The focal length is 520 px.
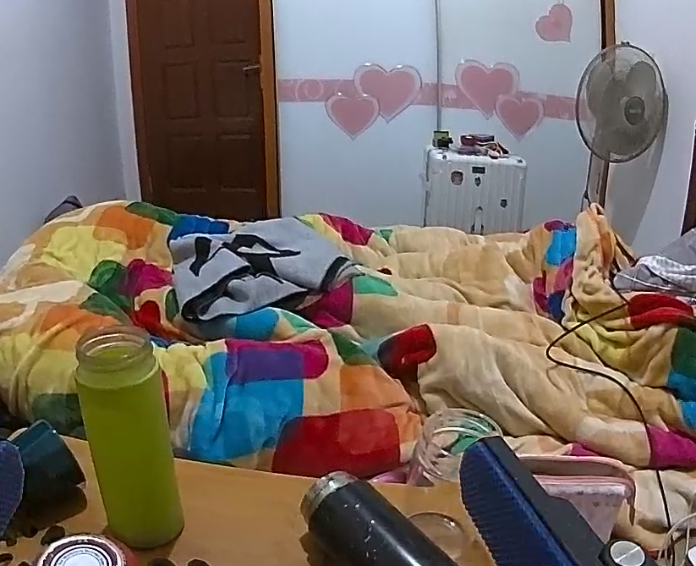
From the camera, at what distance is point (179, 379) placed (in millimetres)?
664

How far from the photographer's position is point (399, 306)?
895 mm

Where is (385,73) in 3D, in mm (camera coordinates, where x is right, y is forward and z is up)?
(186, 2099, 880)

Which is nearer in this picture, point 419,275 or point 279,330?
point 279,330

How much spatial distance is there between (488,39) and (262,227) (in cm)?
151.9

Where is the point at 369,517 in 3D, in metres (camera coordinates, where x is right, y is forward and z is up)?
(0.021, 0.350, -0.166)

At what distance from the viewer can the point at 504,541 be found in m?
0.10

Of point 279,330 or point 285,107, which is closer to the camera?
point 279,330

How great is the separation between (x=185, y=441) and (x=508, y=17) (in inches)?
82.21

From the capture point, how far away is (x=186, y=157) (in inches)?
111.86

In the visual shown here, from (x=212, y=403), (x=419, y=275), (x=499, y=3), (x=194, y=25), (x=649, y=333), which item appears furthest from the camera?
(x=194, y=25)

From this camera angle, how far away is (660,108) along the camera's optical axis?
1.58 meters

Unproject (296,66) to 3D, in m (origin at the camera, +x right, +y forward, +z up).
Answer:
(-0.190, 2.106, 0.925)

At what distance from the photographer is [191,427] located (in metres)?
0.64

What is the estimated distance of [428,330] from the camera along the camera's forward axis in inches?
30.55

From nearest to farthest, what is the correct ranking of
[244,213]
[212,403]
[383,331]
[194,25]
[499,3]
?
[212,403]
[383,331]
[499,3]
[194,25]
[244,213]

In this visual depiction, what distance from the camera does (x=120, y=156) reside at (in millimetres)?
2787

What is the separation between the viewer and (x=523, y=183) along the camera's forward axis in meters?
1.81

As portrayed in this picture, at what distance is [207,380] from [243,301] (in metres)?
0.23

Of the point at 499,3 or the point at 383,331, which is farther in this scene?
the point at 499,3

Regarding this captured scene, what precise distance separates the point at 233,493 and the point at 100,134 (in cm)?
259.6

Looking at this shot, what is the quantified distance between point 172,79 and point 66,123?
2.415 ft

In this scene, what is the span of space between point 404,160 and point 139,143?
159.0cm
